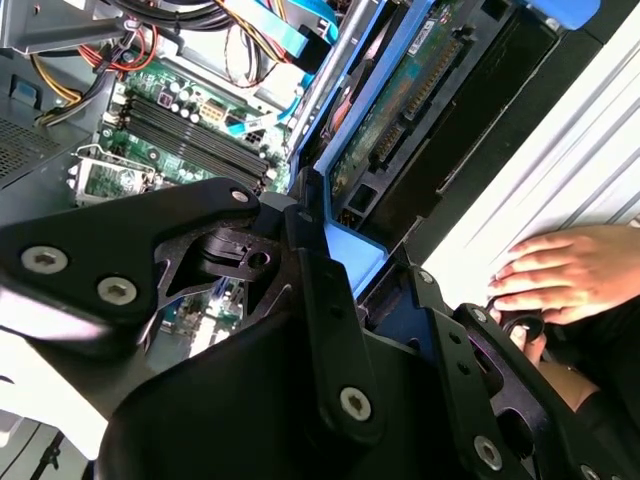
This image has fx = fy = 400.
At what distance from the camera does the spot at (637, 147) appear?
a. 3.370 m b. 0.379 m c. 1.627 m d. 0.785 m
b
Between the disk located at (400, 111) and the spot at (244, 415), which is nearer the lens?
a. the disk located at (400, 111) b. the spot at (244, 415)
b
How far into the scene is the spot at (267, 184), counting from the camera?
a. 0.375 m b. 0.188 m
a
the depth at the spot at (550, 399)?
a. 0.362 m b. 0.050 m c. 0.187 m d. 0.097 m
d
